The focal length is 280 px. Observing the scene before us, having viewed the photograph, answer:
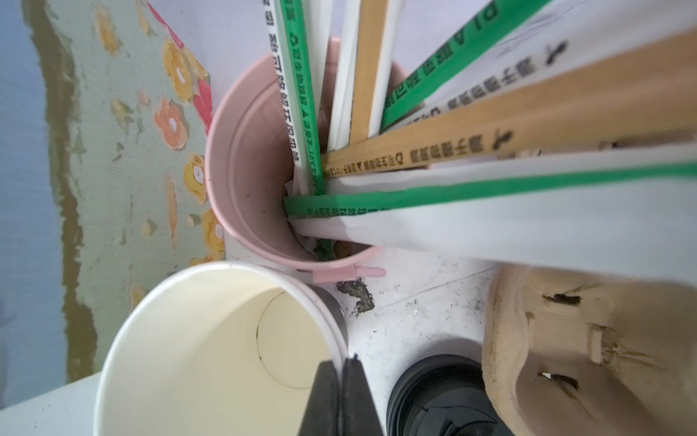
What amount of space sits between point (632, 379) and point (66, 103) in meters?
0.308

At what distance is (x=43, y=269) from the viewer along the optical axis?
9.7cm

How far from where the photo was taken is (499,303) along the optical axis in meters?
0.152

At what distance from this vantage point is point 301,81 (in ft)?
0.372

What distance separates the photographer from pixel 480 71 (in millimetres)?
79

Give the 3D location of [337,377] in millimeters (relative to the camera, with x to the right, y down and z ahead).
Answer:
(-4, 45, 84)

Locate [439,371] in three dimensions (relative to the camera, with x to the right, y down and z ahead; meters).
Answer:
(0.060, 0.095, 0.188)

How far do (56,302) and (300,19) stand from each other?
13.4 cm

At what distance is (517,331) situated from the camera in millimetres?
148

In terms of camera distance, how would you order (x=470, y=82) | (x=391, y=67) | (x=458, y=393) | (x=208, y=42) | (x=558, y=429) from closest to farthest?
(x=470, y=82), (x=391, y=67), (x=558, y=429), (x=458, y=393), (x=208, y=42)

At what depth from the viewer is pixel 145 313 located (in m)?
0.101

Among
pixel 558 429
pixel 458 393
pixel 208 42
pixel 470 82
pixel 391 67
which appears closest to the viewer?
pixel 470 82

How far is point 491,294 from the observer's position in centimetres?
16.4

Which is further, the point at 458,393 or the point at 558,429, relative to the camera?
the point at 458,393

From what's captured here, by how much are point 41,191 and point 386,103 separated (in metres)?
0.136

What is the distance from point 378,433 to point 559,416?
148 mm

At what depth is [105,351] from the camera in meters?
0.117

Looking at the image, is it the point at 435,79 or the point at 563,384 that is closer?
the point at 435,79

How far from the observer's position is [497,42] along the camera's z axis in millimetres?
75

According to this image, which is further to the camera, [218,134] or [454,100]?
[218,134]

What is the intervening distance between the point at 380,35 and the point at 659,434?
219mm

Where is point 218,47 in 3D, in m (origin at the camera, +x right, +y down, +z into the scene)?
(-0.125, -0.152, 0.258)

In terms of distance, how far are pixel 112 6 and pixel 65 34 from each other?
0.039 metres
